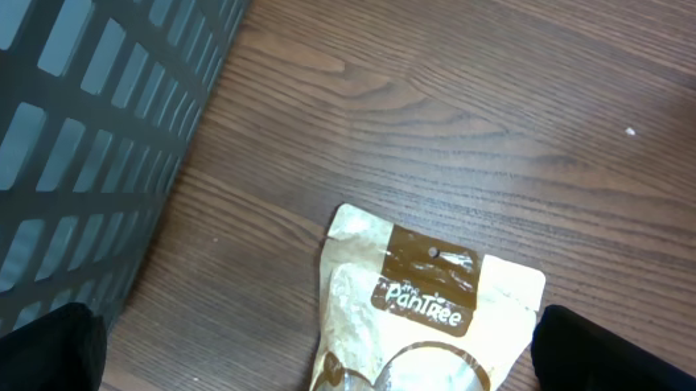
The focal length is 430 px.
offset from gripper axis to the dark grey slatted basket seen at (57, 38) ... left: 0.071 m, up: 0.054 m
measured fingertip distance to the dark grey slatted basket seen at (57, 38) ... 0.106 m
